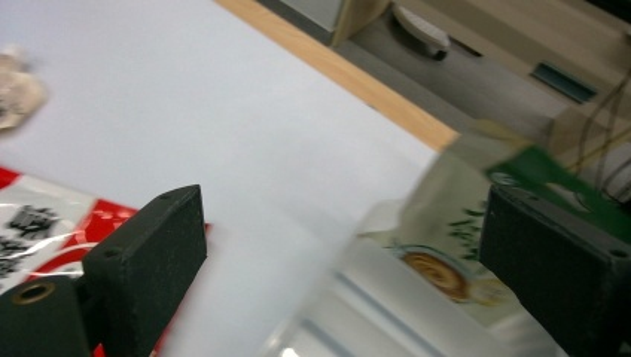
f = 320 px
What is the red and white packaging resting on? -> The red and white packaging is on the white tabletop.
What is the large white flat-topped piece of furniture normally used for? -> Putting things on to work
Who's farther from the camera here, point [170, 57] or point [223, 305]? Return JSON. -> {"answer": "point [170, 57]"}
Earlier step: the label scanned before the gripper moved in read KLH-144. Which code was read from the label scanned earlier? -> KLH-144
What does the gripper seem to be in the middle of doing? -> It seems to be picking up or moving packaged items on a white table.
